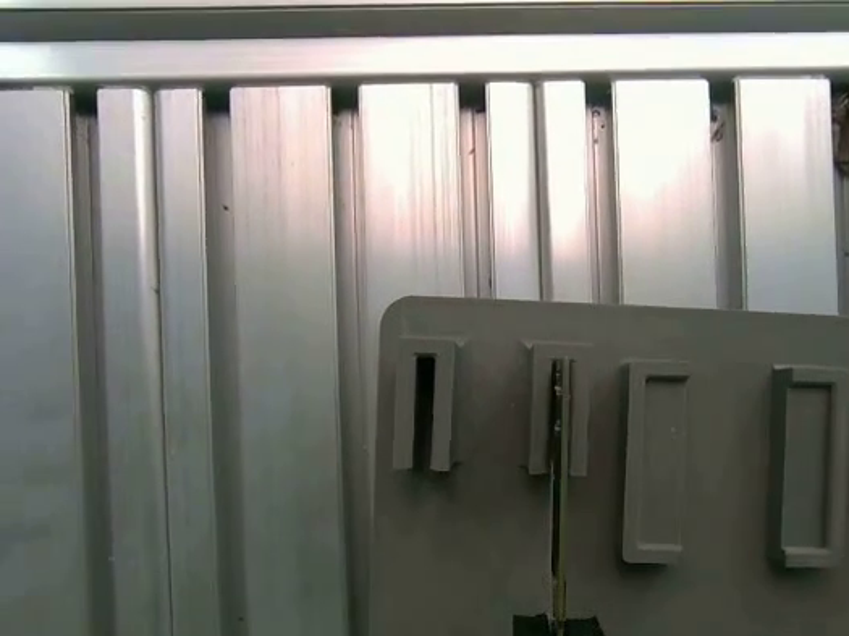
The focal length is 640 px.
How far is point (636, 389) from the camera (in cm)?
18.2
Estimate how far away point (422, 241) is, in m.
0.199
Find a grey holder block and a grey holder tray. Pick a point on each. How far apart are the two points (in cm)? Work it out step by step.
Grey holder block: pixel (809, 395), depth ≈ 18.6 cm
Grey holder tray: pixel (801, 530), depth ≈ 18.5 cm
Offset in the image plane ≈ 3.9 cm
Depth offset = 18.6 - 18.5 = 0.1 cm
Total distance = sqrt(offset in the image plane^2 + depth offset^2) = sqrt(3.9^2 + 0.1^2) = 3.9 cm
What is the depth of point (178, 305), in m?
0.196
